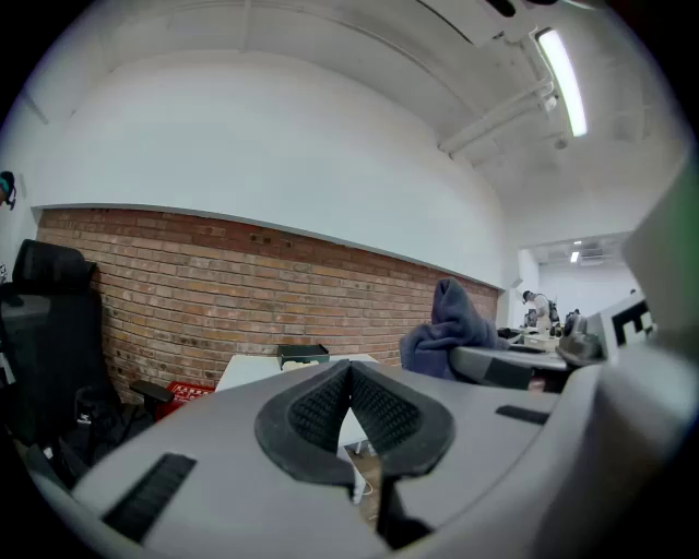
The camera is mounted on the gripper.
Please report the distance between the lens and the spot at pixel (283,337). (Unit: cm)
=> 84.5 centimeters
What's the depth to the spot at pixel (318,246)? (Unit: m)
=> 0.954 meters
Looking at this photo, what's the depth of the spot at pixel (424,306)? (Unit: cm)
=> 131.1 centimeters
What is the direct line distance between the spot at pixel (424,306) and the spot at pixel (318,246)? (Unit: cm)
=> 98.8 centimeters
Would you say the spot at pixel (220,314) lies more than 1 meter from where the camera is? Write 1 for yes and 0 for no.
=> 0
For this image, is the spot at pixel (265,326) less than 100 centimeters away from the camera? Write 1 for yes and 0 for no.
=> 1
